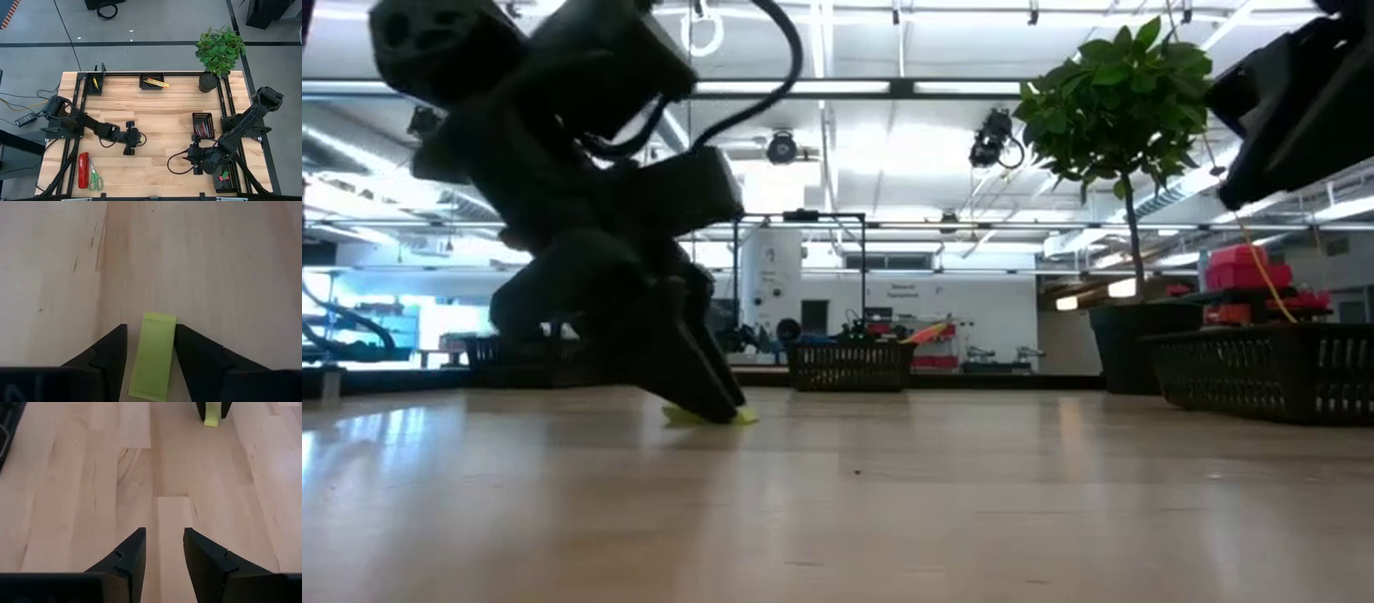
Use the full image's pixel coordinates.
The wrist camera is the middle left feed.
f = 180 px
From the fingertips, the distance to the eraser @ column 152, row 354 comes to 0.6 in.
